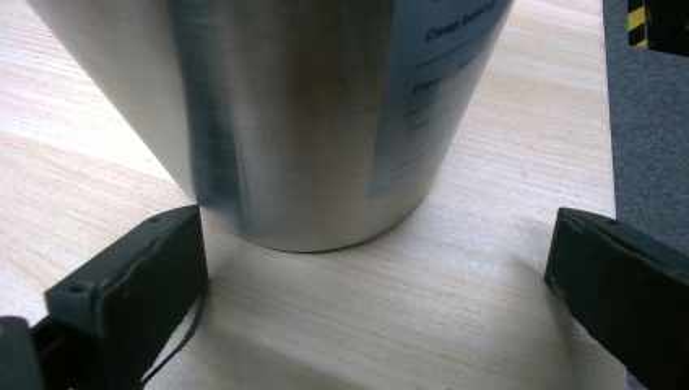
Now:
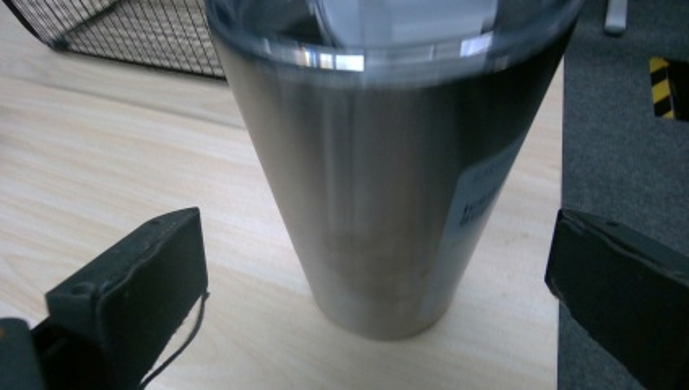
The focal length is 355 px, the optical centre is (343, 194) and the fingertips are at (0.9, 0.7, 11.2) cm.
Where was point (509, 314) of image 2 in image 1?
[532, 203]
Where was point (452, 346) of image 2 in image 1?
[430, 259]
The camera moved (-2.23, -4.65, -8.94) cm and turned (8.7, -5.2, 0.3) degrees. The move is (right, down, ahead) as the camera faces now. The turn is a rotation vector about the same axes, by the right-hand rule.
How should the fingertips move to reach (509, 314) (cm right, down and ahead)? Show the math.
In image 1: (532, 203)
Lens distortion: small
Corrected for the turn = (532, 203) rotated by (-8.7, 5.2, -0.3) degrees = (579, 258)
Parallax in x = 579 − 509 = 70 px
Pixels from centre = 579 − 343 = 236 px
Depth = (focal length × move right − pixels from centre × move ahead) ÷ parallax = (355 × (-2.23) − 236 × (-8.94)) ÷ 70 = (-791.65 − (-2109.84)) ÷ 70 = 1318.19 ÷ 70 = 18.8 cm
Right of the camera = (x − centre x) × depth ÷ focal length = (509 − 343) × 18.8 ÷ 355 = 8.8 cm
Down from the camera = (y − centre y) × depth ÷ focal length = (314 − 194) × 18.8 ÷ 355 = 6.4 cm
Offset = (right, down, depth) − fingertips = (8.8, 6.4, 18.8) − (0.9, 0.7, 11.2) = (7.9, 5.7, 7.6) cm
Between the fingers? no
